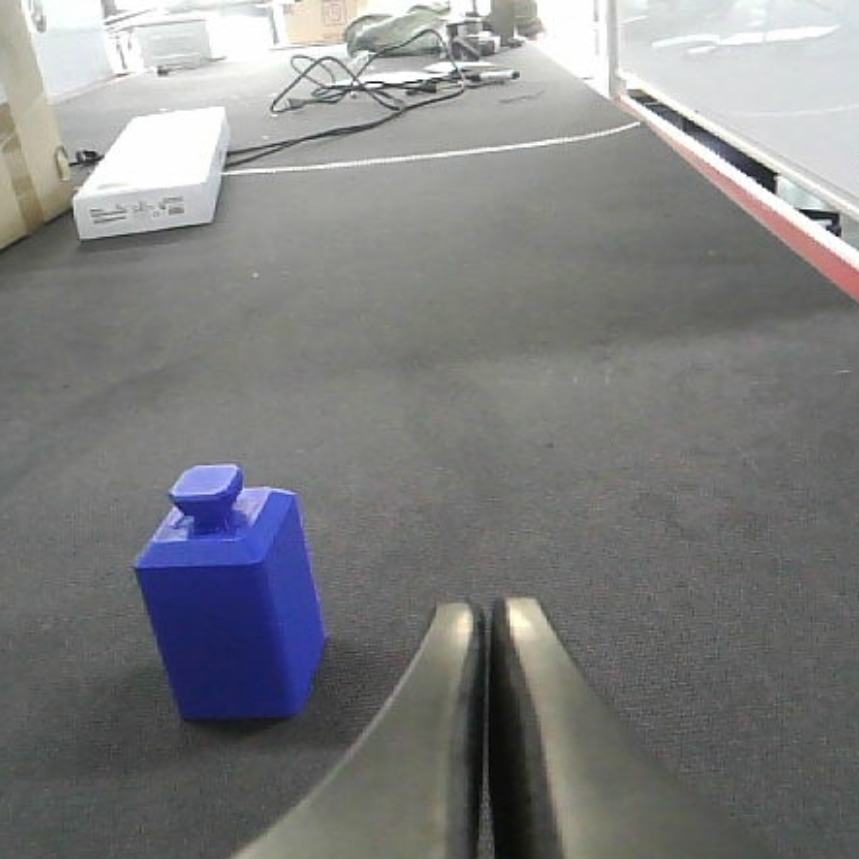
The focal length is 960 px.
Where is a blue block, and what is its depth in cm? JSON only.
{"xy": [227, 582], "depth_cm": 32.0}
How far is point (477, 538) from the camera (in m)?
0.44
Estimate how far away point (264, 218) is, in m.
1.05
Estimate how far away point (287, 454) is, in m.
0.54
